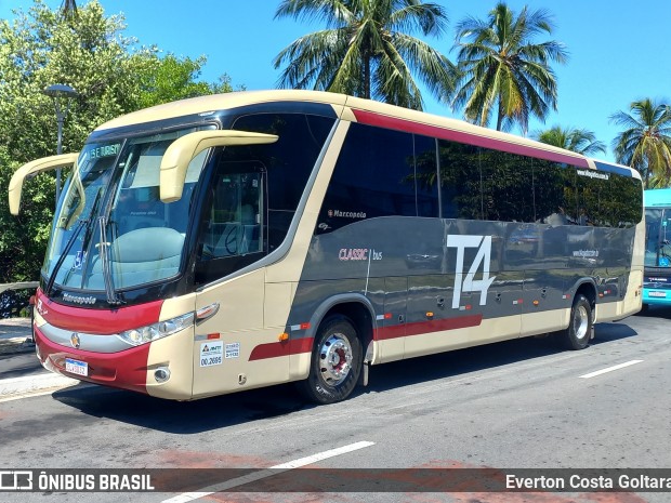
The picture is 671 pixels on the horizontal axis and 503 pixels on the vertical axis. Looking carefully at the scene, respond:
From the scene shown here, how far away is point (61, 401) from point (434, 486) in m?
4.72

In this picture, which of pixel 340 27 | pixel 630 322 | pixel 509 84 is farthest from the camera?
pixel 509 84

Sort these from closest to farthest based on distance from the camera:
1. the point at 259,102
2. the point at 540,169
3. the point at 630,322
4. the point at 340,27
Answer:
1. the point at 259,102
2. the point at 540,169
3. the point at 630,322
4. the point at 340,27

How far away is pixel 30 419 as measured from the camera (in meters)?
7.29

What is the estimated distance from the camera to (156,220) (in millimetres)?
6796

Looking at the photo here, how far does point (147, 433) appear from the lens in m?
6.84

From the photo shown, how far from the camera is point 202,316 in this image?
658 centimetres

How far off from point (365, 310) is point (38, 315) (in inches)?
143

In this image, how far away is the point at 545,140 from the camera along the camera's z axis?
1879 inches

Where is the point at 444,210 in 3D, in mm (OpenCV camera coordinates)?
(1474, -557, 9685)

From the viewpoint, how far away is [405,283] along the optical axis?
8999mm

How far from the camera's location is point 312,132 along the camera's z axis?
25.5ft

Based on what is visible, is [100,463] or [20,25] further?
[20,25]

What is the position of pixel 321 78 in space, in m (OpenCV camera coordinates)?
(-0.44, -5.59, 23.09)

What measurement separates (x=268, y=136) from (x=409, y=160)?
2.57 metres

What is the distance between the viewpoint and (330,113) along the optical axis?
8.00m

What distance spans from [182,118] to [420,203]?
345cm

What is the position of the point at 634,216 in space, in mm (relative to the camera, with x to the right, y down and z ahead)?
(6441, -746, 15381)

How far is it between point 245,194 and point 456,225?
12.5 feet

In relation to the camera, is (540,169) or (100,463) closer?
(100,463)

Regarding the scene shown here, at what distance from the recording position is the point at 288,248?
741 cm

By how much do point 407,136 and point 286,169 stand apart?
2288mm

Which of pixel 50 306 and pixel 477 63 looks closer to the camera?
pixel 50 306
